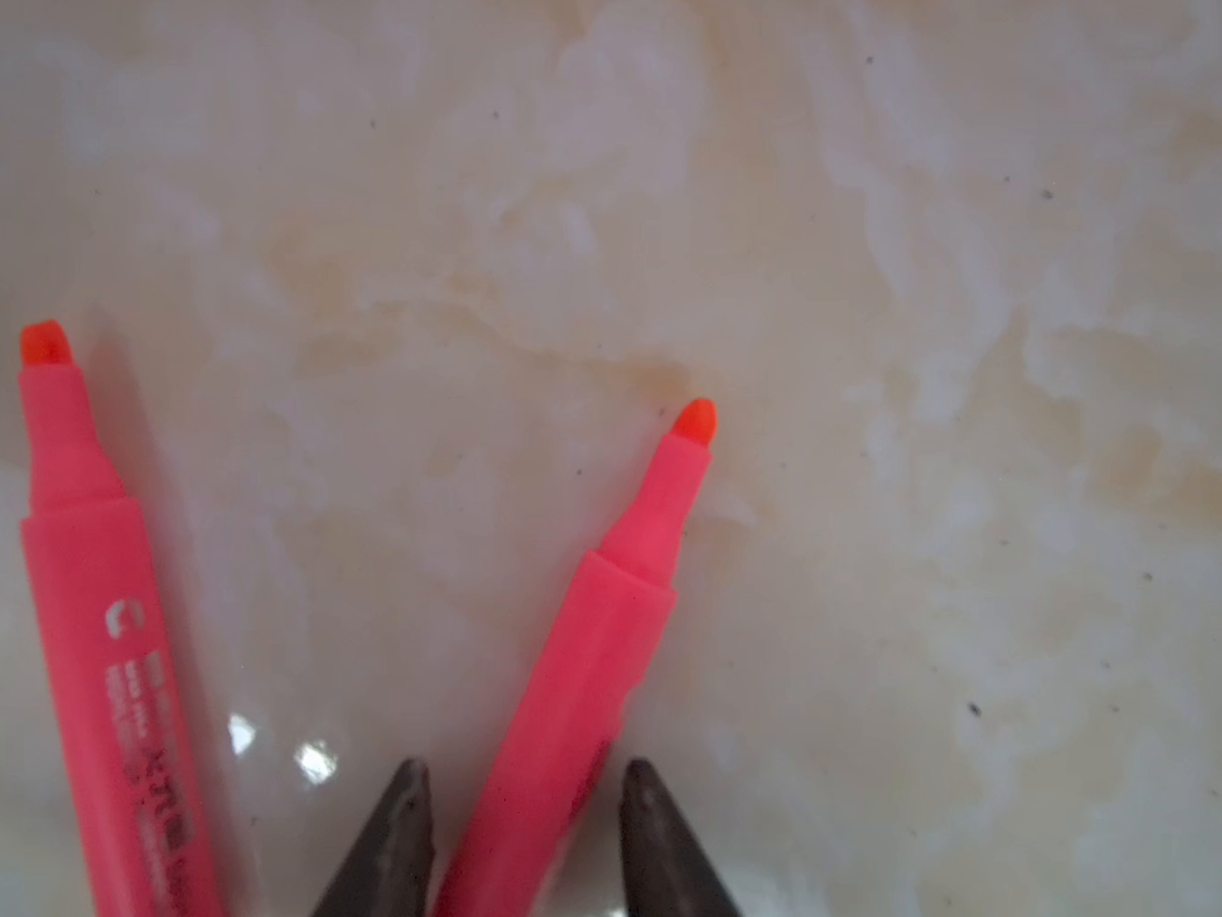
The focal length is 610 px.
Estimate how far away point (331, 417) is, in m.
0.097
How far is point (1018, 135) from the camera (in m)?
0.097
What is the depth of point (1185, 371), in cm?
9.8
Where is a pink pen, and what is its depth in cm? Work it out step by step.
Position in the image: (589, 669)
Edges: (530, 679), (621, 719)
Span in pixels = √((621 - 530)² + (719 - 679)²) = 99 px
Real span ≈ 1.4 cm
Depth = focal length × real span / span in pixels = 610 × 1.4 / 99 = 8.6 cm
